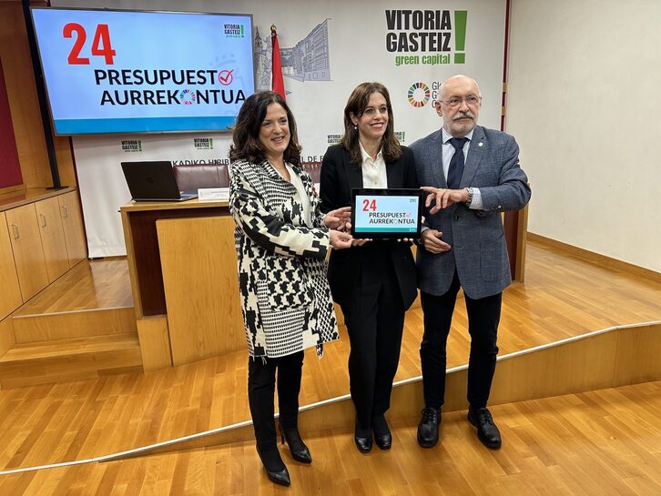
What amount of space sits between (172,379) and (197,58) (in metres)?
2.90

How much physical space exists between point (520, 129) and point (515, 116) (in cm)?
16

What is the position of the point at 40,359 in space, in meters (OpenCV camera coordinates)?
(-1.63, 0.63, 2.55)

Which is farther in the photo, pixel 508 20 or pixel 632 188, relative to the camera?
pixel 508 20

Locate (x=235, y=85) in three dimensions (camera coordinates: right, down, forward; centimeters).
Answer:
(-88, -151, 421)

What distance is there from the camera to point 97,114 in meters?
3.97

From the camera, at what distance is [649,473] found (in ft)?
5.74

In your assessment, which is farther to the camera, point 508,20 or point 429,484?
point 508,20

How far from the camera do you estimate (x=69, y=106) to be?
3.90 metres

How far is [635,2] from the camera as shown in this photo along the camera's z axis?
3.21 meters

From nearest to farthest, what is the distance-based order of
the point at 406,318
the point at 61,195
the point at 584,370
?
the point at 584,370, the point at 406,318, the point at 61,195

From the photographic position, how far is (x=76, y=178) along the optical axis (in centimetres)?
423

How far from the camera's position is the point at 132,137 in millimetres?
4230

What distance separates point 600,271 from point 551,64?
6.47 ft

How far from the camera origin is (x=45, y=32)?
3.71 meters

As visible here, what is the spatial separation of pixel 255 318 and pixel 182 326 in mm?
1247

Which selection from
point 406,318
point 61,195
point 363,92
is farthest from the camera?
point 61,195

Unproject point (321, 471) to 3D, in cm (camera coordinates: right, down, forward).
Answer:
(-3, 88, 178)

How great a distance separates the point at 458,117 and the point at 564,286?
2.13m

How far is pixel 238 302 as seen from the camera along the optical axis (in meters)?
2.67

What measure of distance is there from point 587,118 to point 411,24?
76.0 inches

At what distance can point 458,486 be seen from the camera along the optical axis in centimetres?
169

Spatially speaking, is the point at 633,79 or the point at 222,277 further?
the point at 633,79
